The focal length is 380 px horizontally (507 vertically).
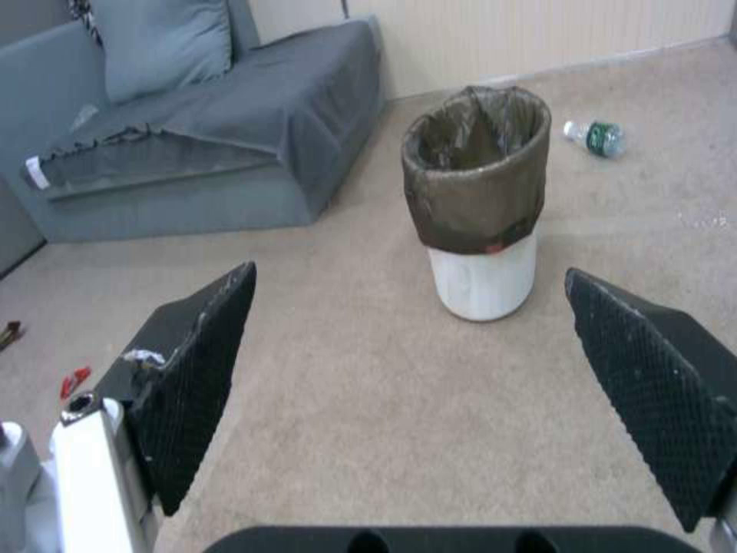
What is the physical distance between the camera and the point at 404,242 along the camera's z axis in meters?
0.97

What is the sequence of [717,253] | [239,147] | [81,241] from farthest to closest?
[81,241], [239,147], [717,253]

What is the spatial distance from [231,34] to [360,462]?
1.56 m

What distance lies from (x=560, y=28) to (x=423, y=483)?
1.38 m

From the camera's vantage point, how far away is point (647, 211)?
2.603 feet

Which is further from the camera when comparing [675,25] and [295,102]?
[675,25]

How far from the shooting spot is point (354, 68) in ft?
4.30

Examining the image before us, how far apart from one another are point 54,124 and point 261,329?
145.1 cm

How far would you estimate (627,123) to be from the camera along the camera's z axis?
1038 millimetres

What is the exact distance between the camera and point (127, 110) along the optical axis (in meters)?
1.50

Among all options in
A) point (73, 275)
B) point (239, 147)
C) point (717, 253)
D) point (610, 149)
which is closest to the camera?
point (717, 253)

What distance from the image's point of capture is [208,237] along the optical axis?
1317mm

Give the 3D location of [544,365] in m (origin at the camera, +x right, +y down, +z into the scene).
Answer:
(0.290, 0.104, 0.629)

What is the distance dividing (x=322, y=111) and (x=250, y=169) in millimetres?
253

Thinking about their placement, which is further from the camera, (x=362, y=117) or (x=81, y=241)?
(x=81, y=241)

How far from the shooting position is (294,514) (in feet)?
1.91

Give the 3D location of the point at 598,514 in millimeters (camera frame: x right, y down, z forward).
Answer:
(285, 219, 473)

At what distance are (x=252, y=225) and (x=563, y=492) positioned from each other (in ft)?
3.46

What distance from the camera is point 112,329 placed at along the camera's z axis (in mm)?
1096

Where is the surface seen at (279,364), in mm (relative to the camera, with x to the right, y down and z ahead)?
(-193, 132, 804)

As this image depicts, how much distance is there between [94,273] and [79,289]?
2.81 inches

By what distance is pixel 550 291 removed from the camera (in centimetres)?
72.7

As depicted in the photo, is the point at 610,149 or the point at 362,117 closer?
the point at 610,149
